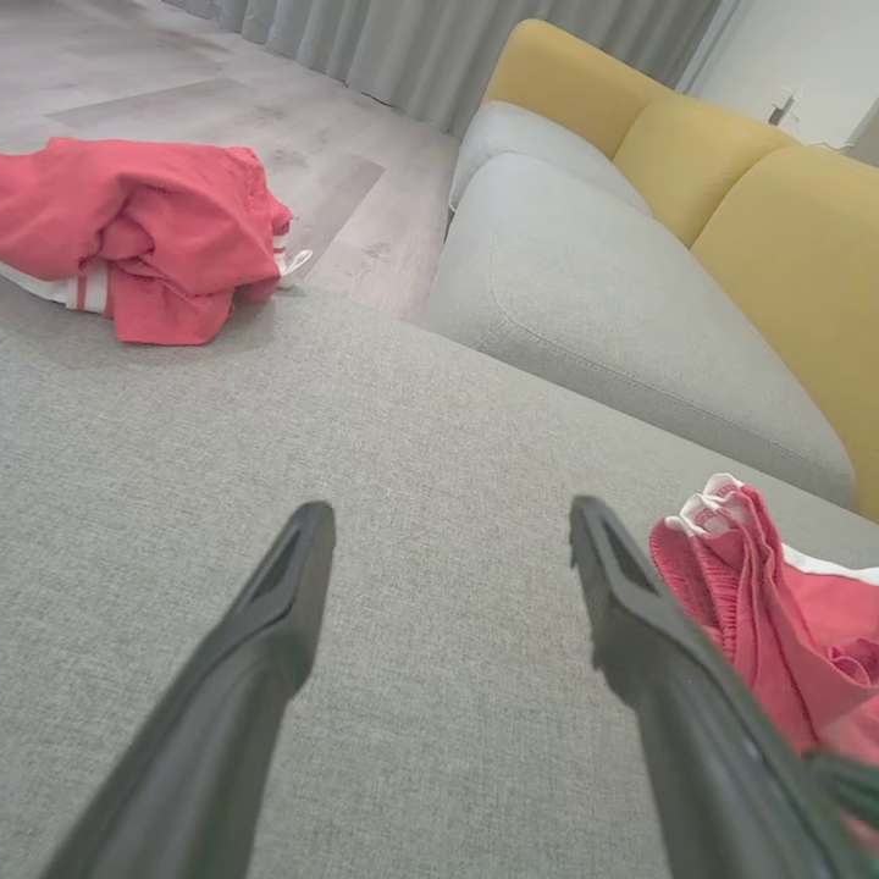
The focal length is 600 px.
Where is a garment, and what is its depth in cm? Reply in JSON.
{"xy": [132, 227], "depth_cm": 27.7}
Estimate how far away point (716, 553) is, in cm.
25.7
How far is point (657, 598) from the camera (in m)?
0.080
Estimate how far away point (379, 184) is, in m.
2.053
